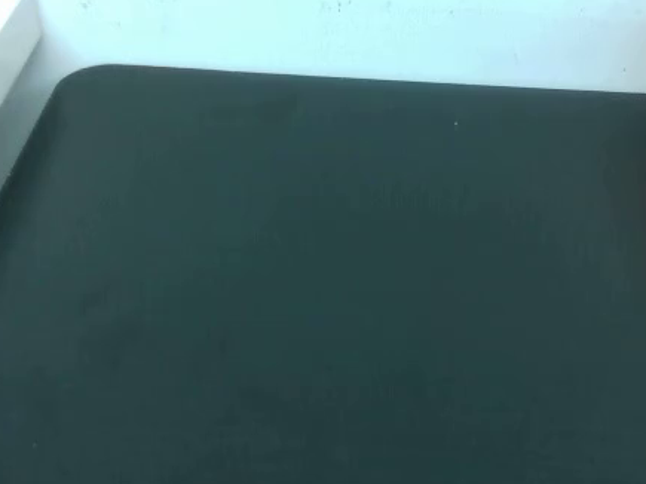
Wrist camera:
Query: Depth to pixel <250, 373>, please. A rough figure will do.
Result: 363 millimeters
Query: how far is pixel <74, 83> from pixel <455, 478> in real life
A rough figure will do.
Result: 331 millimeters
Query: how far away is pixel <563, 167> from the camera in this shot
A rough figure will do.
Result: 476 millimeters
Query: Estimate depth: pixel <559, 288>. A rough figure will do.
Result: 403 millimeters
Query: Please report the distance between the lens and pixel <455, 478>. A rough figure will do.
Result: 326 millimeters
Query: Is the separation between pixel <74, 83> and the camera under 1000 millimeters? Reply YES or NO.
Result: YES
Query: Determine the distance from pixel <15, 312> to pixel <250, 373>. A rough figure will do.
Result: 105 millimeters
